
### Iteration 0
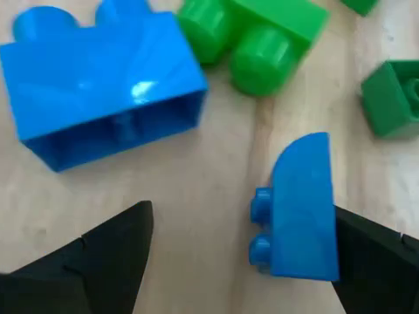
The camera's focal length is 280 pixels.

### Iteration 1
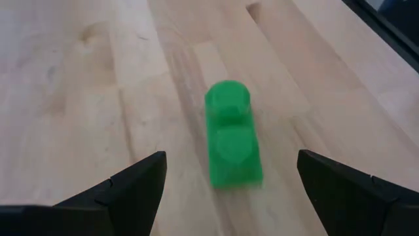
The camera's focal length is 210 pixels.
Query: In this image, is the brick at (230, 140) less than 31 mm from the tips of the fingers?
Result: yes
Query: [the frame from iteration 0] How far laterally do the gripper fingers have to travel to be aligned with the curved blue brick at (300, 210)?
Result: right by 19 mm
